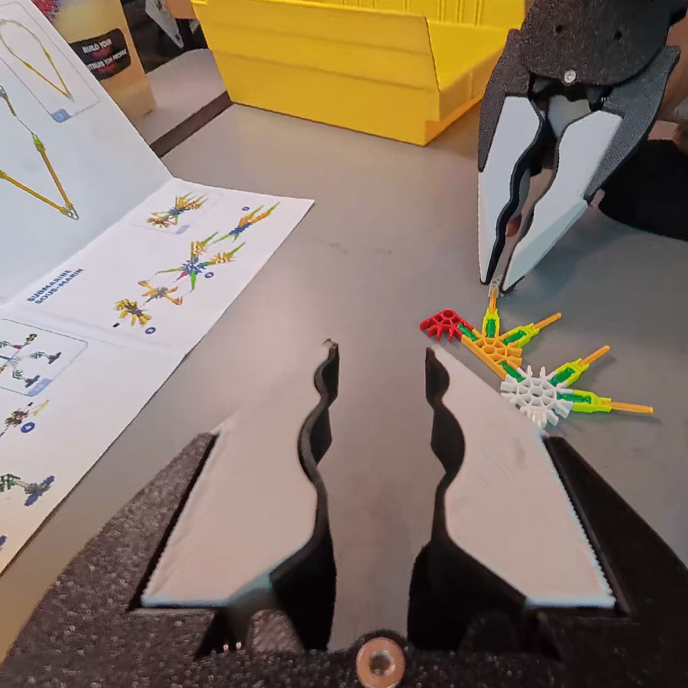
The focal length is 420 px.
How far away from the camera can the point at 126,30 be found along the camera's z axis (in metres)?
0.517

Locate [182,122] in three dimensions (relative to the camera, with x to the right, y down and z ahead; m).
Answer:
(-0.175, -0.242, 0.540)

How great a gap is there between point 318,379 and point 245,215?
0.301 metres

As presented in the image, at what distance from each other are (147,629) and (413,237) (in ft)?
1.042

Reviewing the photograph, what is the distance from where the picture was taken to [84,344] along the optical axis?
11.47 inches

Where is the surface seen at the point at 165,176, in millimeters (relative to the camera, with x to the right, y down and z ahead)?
(-157, -146, 432)

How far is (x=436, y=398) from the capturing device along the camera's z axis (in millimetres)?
124

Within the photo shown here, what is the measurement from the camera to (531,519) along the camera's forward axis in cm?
6.9

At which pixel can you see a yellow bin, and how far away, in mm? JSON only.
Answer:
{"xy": [348, 69], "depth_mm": 439}

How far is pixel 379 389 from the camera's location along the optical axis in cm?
23.9

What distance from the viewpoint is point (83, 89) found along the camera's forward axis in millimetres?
384

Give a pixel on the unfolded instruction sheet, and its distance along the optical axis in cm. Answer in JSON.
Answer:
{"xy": [63, 327], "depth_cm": 30.5}

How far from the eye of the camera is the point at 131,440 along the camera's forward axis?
23.4 cm

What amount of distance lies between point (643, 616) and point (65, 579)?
0.088m

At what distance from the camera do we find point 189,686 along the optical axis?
47mm

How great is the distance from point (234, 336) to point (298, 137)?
0.293 meters
